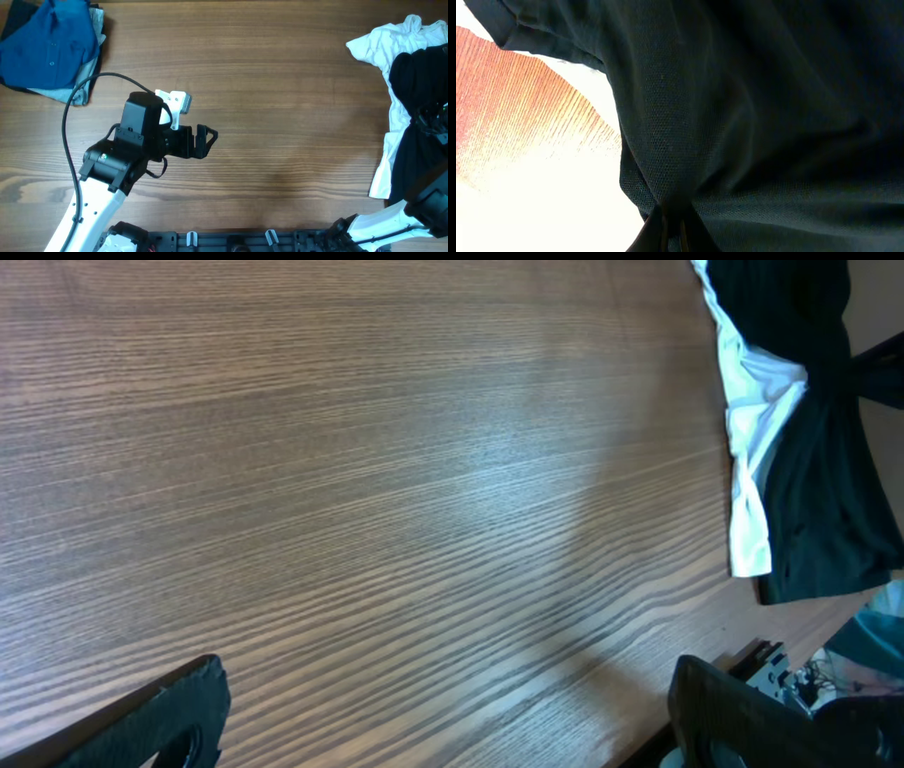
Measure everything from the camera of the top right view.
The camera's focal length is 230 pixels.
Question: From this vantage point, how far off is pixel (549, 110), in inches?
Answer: About 7.5 in

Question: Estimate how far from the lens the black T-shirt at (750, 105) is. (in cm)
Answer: About 14.0 cm

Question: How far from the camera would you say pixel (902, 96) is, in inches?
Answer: About 5.2 in

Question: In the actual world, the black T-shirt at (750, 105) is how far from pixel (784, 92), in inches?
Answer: About 0.9 in

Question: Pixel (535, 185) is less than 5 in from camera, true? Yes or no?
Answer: No

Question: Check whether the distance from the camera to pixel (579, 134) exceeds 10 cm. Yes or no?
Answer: Yes

